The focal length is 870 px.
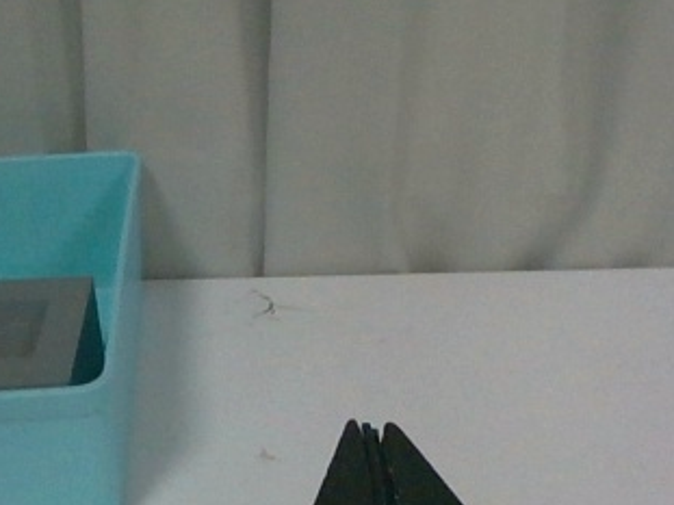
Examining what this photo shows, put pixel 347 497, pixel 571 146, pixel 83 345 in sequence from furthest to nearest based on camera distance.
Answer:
1. pixel 571 146
2. pixel 83 345
3. pixel 347 497

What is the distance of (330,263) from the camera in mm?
605

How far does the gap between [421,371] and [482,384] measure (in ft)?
0.119

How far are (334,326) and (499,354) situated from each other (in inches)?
4.09

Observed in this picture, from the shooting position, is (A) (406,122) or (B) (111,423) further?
(A) (406,122)

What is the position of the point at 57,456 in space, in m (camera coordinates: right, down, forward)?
(-0.120, 0.088, 0.362)

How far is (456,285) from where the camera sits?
1.986 feet

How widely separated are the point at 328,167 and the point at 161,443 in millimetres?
203

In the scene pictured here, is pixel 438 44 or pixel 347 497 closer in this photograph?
pixel 347 497

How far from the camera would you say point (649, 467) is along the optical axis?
0.468 m

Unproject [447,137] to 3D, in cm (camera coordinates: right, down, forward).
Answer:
(7.0, -7.4, 56.0)

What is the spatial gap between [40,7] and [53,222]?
13.9cm

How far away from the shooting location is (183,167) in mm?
552

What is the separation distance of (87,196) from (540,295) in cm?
31.0

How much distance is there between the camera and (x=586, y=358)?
21.38 inches

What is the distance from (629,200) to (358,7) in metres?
0.238

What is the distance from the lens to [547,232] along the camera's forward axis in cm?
61.4

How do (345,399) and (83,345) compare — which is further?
(345,399)

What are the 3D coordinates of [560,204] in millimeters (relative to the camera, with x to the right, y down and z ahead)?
(151, -33, 602)

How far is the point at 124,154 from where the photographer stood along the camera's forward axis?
534 millimetres

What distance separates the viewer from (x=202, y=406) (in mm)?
489

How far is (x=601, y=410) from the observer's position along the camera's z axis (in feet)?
1.652

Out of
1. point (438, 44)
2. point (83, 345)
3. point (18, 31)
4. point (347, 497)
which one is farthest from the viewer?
point (438, 44)
